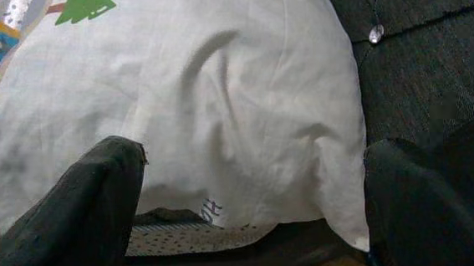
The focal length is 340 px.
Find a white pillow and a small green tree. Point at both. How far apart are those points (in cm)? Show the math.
White pillow: at (218, 64), depth ≈ 26.2 cm
Small green tree: at (83, 4), depth ≈ 27.4 cm
Gap across the image ≈ 12.1 cm
Depth gap = 27.4 - 26.2 = 1.2 cm
Total distance = √(gap across the image² + depth gap²) = √(12.1² + 1.2²) = 12.2 cm
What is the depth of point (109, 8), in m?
0.269
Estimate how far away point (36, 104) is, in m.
0.250
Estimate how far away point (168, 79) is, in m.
0.256
